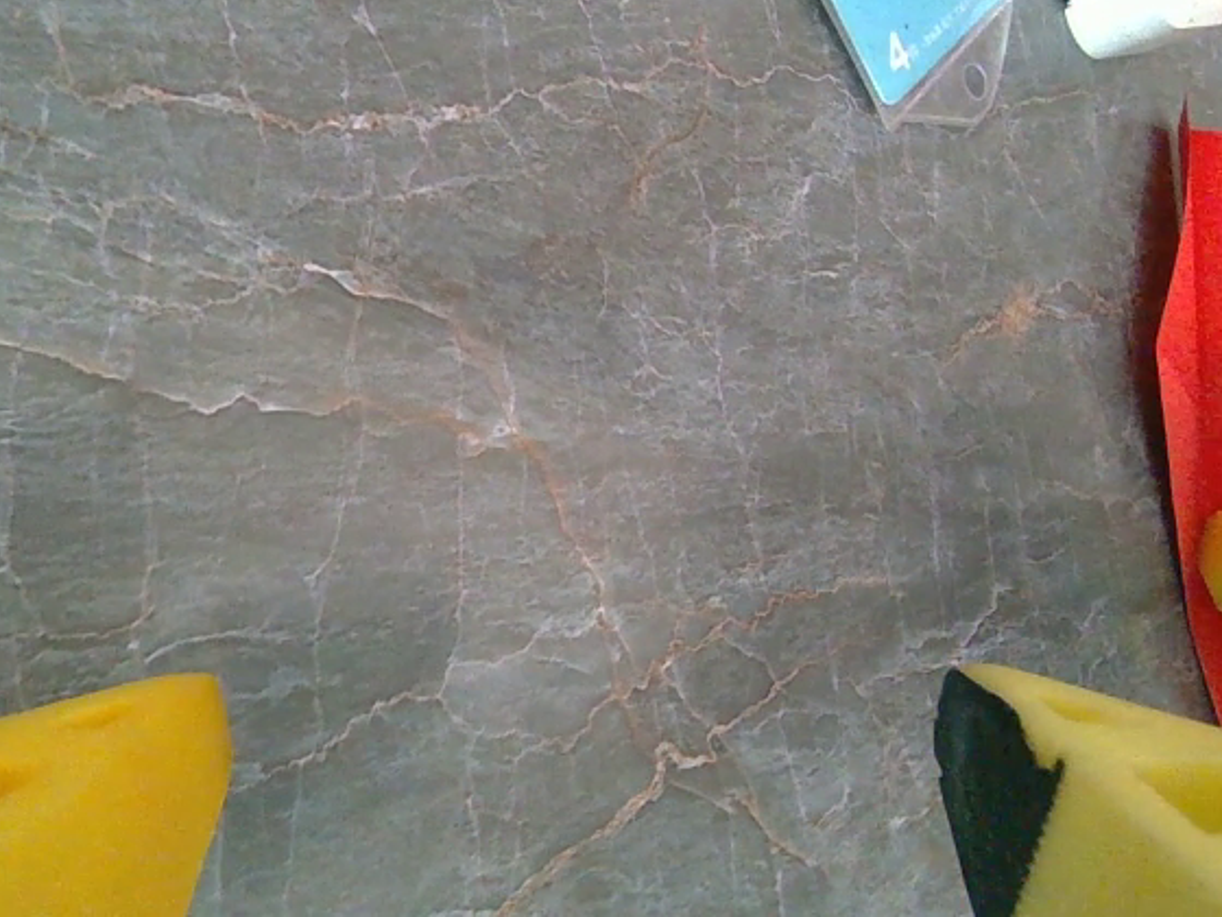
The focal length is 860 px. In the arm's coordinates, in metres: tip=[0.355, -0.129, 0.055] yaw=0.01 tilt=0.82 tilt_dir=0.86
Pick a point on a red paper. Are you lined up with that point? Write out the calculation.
Red paper: pixel (1218, 315)
Spot straight below the gripper: (413, 657)
Error right in the image ≈ 0.247 m
Error up in the image ≈ 0.077 m
Image right, in the arm's axes = (cos(yaw), sin(yaw)) = (cos(0.01), sin(0.01)) = (1.000, 0.010)
Image up, in the arm's axes = (-sin(yaw), cos(yaw)) = (-0.010, 1.000)
Move = error right · image right + error up · image up = 0.247 · (1.000, 0.010) + 0.077 · (-0.010, 1.000) = (0.246, 0.079) m
Goal = tip + move = (0.355, -0.129) + (0.246, 0.079) = (0.601, -0.050) m
Distance to move = √(0.246² + 0.079²) = 0.258 m
Lined up (within 0.02 m)? 0.258 ≥ 0.02, so no
